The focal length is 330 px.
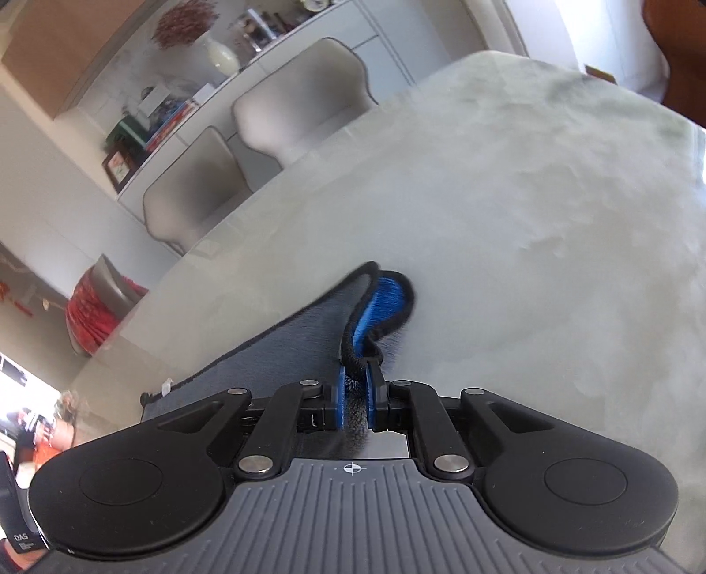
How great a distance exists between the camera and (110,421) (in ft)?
1.405

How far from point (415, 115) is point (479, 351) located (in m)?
0.345

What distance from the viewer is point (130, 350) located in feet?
1.709

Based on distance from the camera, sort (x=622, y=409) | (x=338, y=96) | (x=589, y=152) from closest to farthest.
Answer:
(x=622, y=409) < (x=589, y=152) < (x=338, y=96)

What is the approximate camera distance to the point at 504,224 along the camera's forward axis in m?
0.220

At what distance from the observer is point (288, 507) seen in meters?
0.046

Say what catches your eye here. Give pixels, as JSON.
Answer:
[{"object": "towel", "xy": [287, 348]}]

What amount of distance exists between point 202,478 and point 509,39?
1.360m

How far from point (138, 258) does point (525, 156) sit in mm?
1582

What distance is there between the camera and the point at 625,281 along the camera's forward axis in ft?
0.480

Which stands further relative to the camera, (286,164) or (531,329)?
(286,164)

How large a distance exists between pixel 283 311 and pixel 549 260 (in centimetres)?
23.0

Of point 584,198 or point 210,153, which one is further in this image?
point 210,153

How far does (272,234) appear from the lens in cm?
41.0

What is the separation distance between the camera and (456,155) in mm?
296

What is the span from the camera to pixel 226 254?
466 mm

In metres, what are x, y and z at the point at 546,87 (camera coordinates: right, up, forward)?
(0.220, 0.243, 0.284)

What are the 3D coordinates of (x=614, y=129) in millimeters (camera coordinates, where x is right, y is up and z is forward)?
(231, 149, 201)
